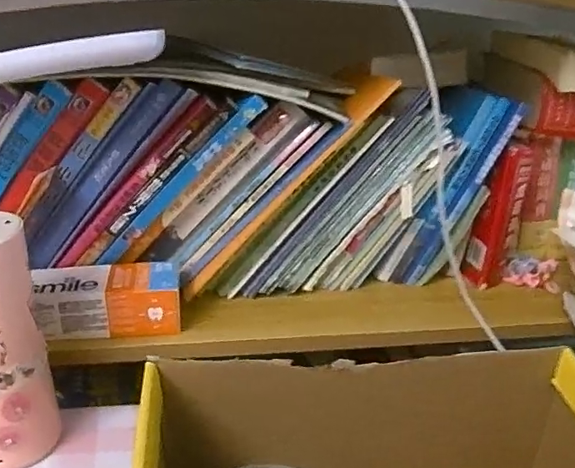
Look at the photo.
the point at (92, 161) camera distance - 0.479m
the point at (309, 342) distance from lens - 0.487m
lens-to-point at (29, 249) distance - 0.494m
the point at (492, 5) camera depth - 0.494m
real distance the point at (28, 381) to the point at (492, 5) - 0.465m
the point at (28, 381) observed depth - 0.373m
